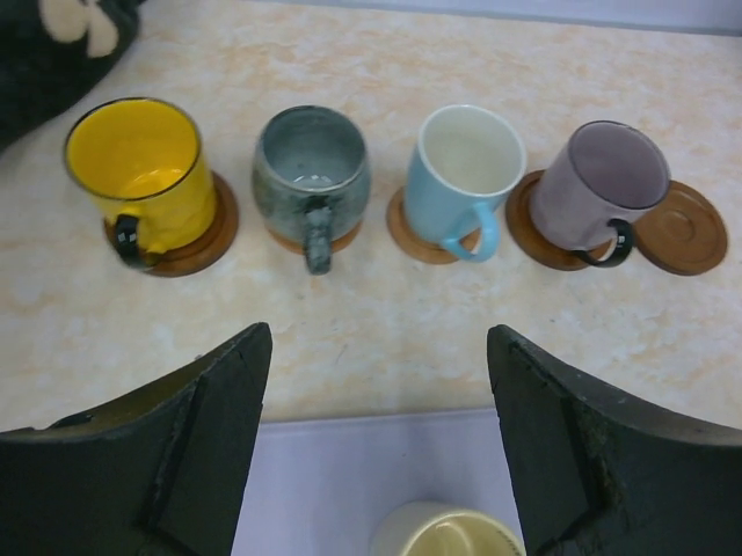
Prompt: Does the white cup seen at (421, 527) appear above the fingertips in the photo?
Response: no

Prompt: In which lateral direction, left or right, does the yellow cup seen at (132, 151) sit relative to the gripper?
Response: left

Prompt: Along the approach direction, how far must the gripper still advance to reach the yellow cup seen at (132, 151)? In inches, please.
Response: 8.3 inches

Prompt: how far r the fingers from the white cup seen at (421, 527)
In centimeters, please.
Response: 14.7 centimeters

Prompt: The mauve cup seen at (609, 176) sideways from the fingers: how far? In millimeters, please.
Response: right by 211 millimeters

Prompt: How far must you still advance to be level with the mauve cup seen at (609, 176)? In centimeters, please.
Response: 26.1 centimeters

